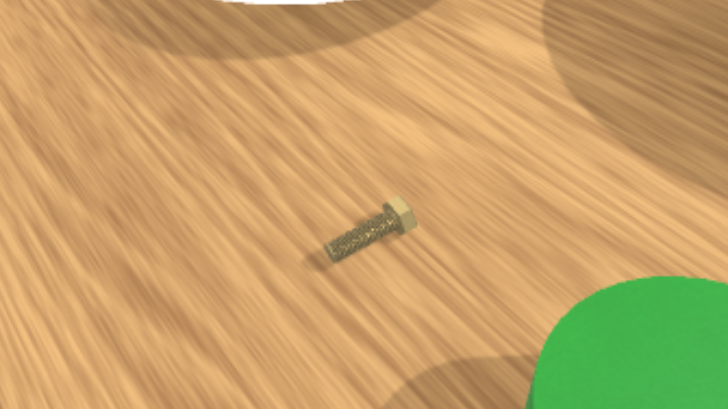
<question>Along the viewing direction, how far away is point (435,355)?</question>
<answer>About 17.3 cm.</answer>
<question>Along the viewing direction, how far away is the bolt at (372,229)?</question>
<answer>About 18.6 cm.</answer>
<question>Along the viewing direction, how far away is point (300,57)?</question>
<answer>About 23.8 cm.</answer>
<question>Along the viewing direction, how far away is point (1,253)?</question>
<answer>About 19.5 cm.</answer>
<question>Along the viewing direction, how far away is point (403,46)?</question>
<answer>About 23.8 cm.</answer>
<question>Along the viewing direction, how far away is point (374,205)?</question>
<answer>About 19.9 cm.</answer>
